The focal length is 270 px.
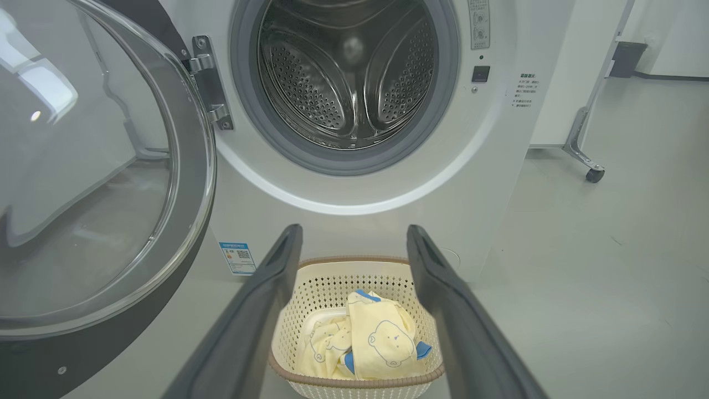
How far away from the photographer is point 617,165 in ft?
3.579

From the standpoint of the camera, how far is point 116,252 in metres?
0.292

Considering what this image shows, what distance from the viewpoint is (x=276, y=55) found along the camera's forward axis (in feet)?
1.360

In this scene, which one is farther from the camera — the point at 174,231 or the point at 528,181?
the point at 528,181

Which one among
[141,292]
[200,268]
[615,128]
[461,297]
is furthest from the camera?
[615,128]

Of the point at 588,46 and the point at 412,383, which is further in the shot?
the point at 588,46

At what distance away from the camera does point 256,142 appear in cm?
46.7

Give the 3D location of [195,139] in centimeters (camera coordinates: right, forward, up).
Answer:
(-18.7, 32.2, 6.3)

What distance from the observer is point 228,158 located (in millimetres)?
470

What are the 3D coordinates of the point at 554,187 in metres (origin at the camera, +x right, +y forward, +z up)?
(0.732, 0.981, 0.018)

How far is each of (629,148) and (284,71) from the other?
1593 millimetres

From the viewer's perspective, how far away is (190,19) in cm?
35.8

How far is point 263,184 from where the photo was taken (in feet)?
1.661

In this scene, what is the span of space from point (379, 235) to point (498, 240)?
0.417 metres

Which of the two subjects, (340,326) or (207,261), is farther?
(207,261)

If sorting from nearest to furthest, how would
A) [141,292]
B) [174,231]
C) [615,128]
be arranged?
[141,292]
[174,231]
[615,128]

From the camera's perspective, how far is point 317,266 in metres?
0.546

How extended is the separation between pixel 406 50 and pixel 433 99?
8.2cm

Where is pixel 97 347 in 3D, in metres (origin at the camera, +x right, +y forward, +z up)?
(-0.278, 0.282, -0.169)

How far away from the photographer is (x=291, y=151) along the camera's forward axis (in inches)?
18.69

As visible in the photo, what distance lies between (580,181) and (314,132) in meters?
1.063

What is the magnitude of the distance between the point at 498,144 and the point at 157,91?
46.3cm

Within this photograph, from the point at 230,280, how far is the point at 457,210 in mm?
560
